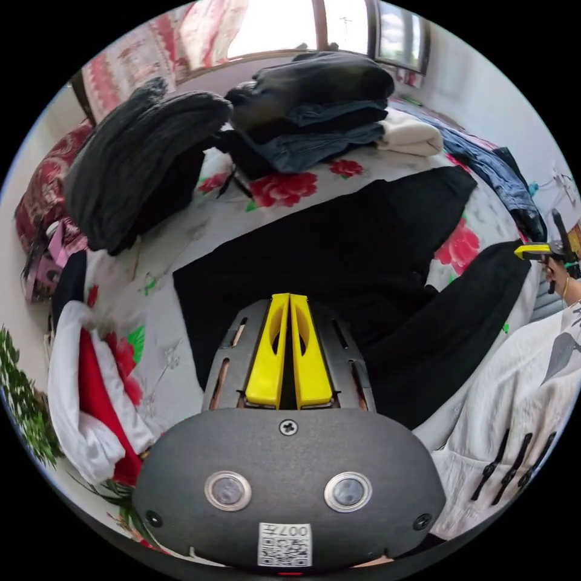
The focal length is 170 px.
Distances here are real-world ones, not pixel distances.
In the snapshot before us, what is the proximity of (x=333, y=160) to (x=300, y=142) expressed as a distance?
3.48 inches

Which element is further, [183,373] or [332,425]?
[183,373]

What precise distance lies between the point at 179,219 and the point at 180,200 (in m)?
0.038

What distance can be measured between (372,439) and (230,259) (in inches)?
9.57

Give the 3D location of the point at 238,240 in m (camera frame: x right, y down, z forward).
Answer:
(-0.080, -0.081, 0.239)

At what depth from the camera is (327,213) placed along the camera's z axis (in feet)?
0.769

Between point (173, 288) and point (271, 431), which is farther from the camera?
point (173, 288)

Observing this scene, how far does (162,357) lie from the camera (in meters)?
0.190

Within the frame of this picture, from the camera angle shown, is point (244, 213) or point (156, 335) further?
point (244, 213)

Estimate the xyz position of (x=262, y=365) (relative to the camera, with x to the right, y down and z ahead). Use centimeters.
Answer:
(-1.3, 3.2, 7.2)

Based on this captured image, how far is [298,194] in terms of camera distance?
25.6 centimetres

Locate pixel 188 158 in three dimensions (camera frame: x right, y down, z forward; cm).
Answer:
(-18.0, -23.6, 20.5)

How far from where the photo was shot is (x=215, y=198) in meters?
0.273

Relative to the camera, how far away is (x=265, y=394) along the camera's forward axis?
61mm

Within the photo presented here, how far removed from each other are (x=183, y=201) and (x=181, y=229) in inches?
2.31

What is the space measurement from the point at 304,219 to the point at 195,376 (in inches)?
10.25

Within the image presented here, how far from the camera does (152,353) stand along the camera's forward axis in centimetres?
19.3

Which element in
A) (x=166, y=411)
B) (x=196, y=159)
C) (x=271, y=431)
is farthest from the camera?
(x=196, y=159)

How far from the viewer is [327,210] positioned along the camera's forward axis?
0.774ft

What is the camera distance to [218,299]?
216 millimetres

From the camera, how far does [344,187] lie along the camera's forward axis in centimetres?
25.5

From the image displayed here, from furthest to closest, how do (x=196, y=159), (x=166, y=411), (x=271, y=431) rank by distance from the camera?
(x=196, y=159) → (x=166, y=411) → (x=271, y=431)

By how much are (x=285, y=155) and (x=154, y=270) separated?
297 mm
